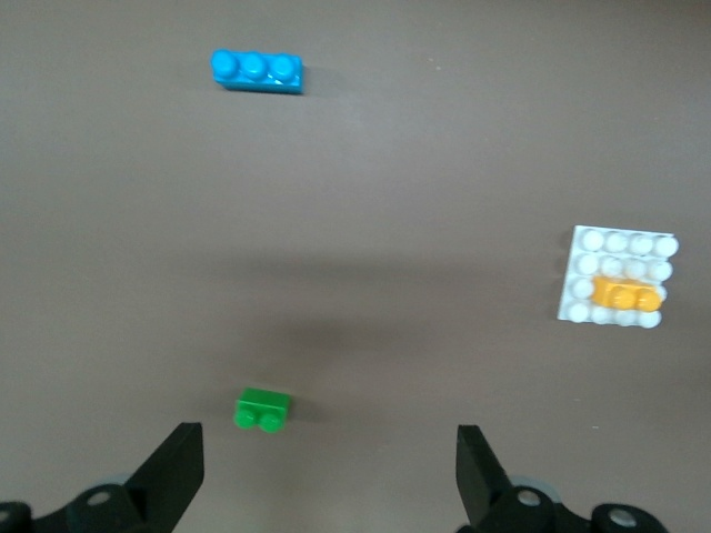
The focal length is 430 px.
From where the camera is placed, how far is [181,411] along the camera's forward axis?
598mm

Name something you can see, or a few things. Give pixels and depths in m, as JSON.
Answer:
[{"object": "blue three-stud brick", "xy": [256, 71], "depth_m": 0.458}]

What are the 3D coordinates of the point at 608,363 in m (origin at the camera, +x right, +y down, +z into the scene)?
(0.345, 0.128, 0.592)

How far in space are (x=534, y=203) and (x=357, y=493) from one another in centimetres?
47.8

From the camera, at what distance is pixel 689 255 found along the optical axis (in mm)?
563

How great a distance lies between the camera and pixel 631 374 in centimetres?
59.5

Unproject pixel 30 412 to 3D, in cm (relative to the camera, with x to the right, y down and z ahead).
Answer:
(-45.8, 19.7, 59.6)

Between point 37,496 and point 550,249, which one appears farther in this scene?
point 37,496

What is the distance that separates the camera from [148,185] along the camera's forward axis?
532mm

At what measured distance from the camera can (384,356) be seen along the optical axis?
584 millimetres

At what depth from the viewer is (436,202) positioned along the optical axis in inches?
21.30

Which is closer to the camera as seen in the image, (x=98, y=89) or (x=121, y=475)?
(x=98, y=89)

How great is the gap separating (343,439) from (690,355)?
19.55 inches

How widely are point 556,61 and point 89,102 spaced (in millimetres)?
559

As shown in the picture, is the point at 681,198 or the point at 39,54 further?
the point at 681,198

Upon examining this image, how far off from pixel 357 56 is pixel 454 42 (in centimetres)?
11.6

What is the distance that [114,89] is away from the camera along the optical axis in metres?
0.508

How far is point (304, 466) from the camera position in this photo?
24.35 inches
